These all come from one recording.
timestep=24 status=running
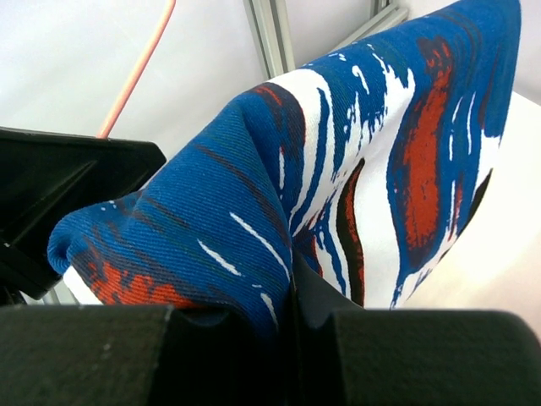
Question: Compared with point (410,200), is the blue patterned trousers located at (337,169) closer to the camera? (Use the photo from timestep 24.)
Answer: yes

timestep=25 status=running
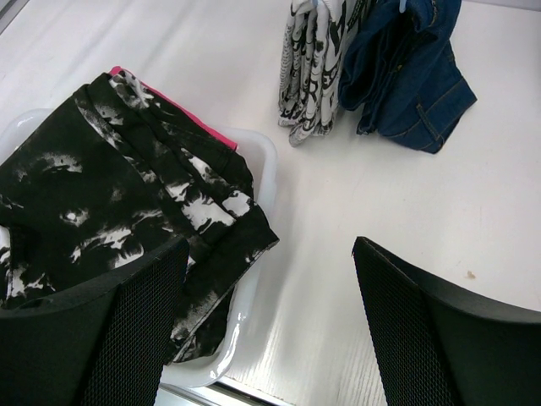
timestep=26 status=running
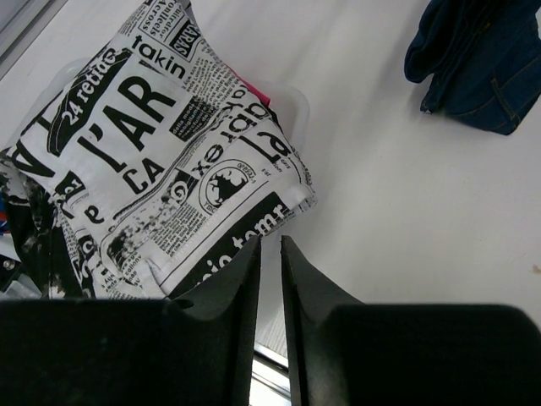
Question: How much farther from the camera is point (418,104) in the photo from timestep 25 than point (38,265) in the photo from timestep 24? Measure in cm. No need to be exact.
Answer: 31cm

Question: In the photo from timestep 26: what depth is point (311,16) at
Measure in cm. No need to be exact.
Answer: 56cm

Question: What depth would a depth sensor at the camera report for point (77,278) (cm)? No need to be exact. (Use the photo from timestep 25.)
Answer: 31cm

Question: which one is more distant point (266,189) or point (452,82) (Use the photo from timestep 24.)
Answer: point (452,82)

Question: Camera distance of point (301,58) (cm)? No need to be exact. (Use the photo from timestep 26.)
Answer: 52cm

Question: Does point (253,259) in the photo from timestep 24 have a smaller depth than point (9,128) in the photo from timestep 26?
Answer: yes

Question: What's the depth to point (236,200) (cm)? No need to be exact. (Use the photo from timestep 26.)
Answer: 25cm

